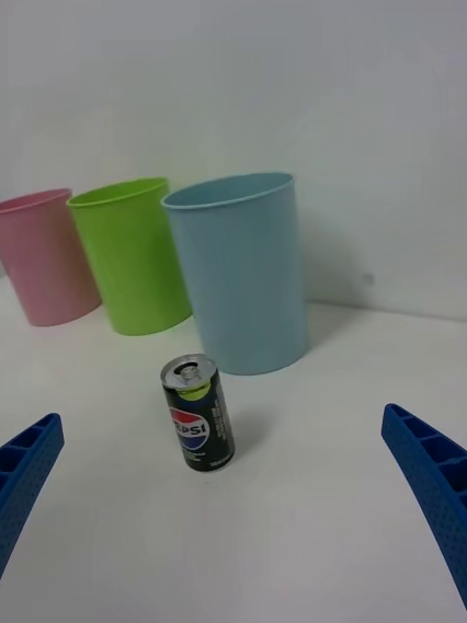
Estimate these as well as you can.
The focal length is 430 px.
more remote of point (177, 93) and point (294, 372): Point (177, 93).
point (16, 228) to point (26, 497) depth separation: 23 inches.
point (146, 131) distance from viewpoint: 28 inches.
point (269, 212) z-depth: 18 inches.
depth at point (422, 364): 20 inches.
